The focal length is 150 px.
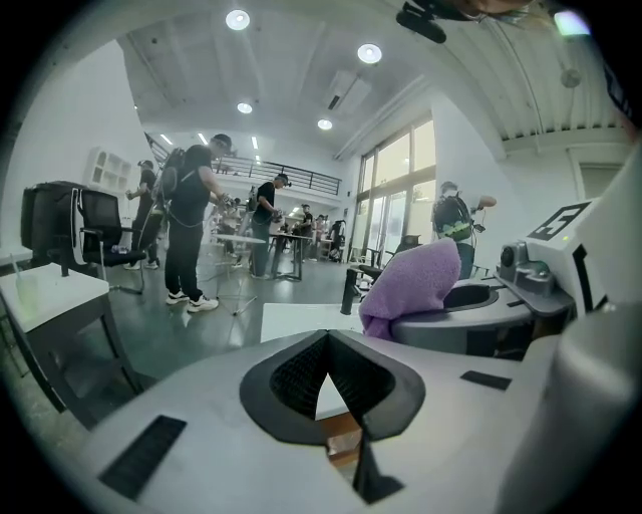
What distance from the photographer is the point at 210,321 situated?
0.952 m

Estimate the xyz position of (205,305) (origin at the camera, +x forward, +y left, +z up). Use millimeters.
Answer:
(1060, 1004, -426)

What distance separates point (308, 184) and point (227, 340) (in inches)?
229.08

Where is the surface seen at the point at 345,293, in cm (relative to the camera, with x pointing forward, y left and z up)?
(55.2, -8.3, -14.2)

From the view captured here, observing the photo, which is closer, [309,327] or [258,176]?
[309,327]

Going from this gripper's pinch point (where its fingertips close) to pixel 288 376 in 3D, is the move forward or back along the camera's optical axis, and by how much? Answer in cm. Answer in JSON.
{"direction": "back", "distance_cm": 4.7}

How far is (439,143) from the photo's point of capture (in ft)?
6.856

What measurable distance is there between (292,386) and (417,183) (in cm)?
404.7

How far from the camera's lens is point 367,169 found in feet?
16.131

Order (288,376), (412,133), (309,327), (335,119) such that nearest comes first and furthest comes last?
(288,376), (309,327), (412,133), (335,119)

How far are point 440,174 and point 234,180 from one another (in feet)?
20.403

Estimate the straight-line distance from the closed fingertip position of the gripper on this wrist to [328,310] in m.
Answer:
0.483

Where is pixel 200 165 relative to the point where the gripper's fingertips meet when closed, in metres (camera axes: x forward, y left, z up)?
(0.742, 0.938, 0.739)

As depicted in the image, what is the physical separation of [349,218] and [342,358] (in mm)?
5551

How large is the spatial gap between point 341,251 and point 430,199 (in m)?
3.195

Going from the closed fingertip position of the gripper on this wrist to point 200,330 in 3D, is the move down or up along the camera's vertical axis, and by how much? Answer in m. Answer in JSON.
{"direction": "down", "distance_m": 0.478}

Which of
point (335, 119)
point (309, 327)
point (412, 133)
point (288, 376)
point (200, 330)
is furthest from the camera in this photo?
point (335, 119)

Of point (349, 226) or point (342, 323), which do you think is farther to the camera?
point (349, 226)

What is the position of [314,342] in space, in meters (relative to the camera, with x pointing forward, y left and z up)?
(0.087, 0.006, -0.055)

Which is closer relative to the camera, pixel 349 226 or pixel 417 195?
pixel 417 195

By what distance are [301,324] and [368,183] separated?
17.717 ft

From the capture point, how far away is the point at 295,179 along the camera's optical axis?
5.448m

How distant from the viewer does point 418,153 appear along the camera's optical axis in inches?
114.80

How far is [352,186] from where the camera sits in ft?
17.559

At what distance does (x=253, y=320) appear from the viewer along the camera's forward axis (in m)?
1.129

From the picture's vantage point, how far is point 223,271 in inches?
86.75

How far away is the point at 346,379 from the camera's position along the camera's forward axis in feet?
0.258
